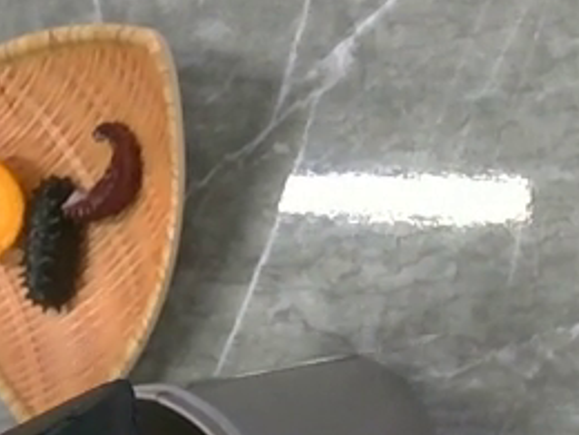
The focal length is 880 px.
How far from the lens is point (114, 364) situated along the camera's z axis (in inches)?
18.15

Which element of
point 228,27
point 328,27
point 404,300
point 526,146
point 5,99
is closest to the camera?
point 526,146

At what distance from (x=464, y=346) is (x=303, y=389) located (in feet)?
0.315

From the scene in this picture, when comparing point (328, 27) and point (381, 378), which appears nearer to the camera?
point (381, 378)

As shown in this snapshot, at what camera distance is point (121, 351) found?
0.463 m

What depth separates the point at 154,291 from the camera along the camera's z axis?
1.460 ft

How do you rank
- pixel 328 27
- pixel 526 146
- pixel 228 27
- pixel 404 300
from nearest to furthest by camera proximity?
pixel 526 146, pixel 404 300, pixel 328 27, pixel 228 27

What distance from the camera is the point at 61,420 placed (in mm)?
125

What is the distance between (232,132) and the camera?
0.472 m

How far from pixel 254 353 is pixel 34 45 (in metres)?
0.198

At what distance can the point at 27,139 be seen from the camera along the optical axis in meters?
0.524

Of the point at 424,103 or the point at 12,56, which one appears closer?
the point at 424,103

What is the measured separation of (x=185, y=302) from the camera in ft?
1.576

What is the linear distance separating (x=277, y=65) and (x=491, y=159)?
0.410 ft

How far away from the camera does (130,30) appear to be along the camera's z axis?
1.412ft

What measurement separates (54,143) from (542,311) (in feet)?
0.948

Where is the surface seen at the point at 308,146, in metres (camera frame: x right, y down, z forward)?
(0.010, -0.035, 0.449)

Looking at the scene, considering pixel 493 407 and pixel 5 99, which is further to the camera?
pixel 5 99

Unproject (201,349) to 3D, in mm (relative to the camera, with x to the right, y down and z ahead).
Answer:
(-46, 70, 474)

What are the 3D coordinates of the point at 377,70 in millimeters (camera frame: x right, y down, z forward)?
(44, -71, 433)

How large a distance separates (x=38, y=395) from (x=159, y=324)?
0.075 metres

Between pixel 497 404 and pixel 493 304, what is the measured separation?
0.153ft

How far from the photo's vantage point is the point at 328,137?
444 millimetres
